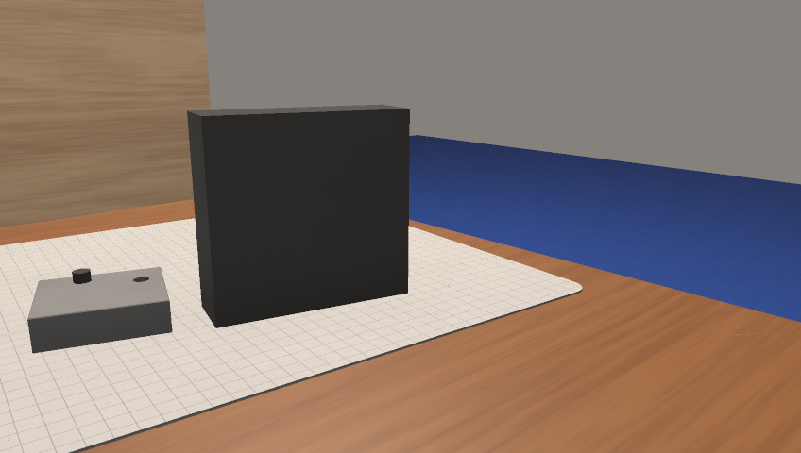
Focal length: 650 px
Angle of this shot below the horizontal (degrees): 15
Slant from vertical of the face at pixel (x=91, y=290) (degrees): 90
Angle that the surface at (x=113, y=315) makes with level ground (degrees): 90
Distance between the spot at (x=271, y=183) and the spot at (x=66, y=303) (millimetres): 124
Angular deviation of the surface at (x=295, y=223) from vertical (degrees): 0
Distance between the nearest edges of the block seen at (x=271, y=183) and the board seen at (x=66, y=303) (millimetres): 20
